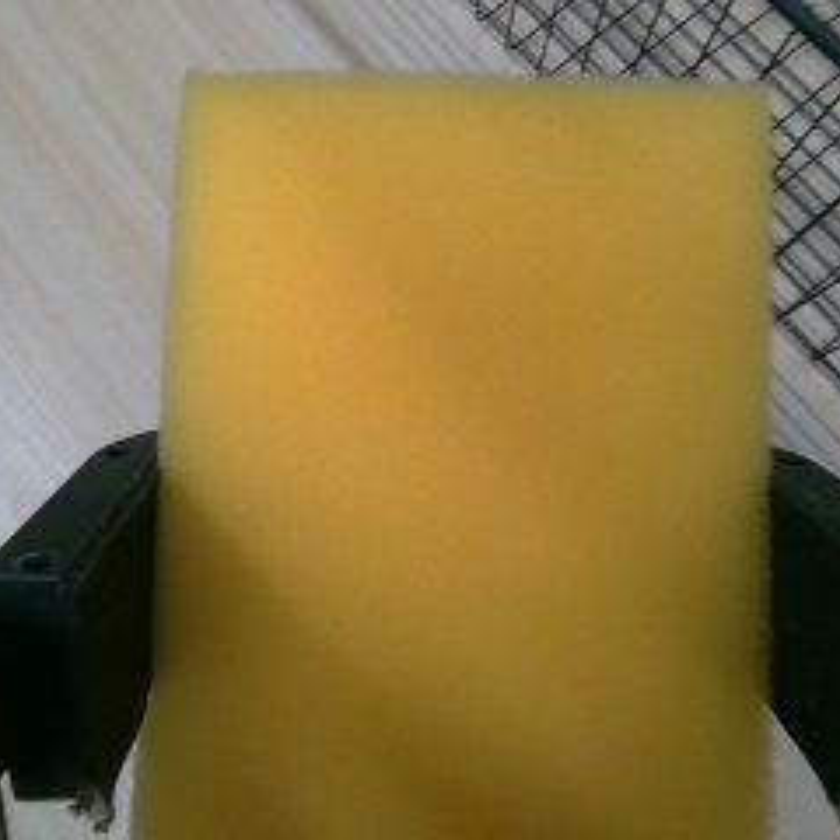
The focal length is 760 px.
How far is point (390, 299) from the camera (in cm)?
8.2
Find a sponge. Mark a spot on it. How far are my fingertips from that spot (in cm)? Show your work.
Where the fingertips would meet: pixel (425, 478), depth ≈ 11.2 cm
Sponge: pixel (467, 456), depth ≈ 8.1 cm
Ahead = object depth - fingertip depth = 8.1 - 11.2 = -3.1 cm
Right of the fingertips ≈ 0.2 cm
Down from the fingertips ≈ -0.5 cm
Total distance = √(ahead² + right² + down²) = √((-3.1)² + 0.2² + (-0.5)²) = 3.1 cm
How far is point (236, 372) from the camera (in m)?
0.082
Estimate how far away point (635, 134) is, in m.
0.082
